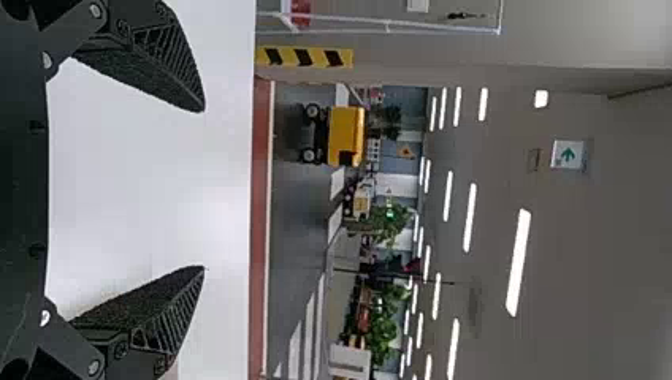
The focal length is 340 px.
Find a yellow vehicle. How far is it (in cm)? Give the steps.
Pixel: (336, 122)
Edges: (331, 165), (335, 106)
Apparent size = sqrt((335 - 331)^2 + (165 - 106)^2) = 59 px
Real size ≈ 71.2 cm
Depth = focal length * real size / apparent size = 340 * 71.2 / 59 = 410.3 cm
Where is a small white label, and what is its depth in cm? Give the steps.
Pixel: (568, 149)
Edges: (567, 141), (567, 168)
Apparent size = 168 - 141 = 27 px
Real size ≈ 22.3 cm
Depth = focal length * real size / apparent size = 340 * 22.3 / 27 = 280.8 cm
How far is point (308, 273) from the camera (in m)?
5.151
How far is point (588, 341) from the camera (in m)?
2.615
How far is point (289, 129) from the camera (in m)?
3.760
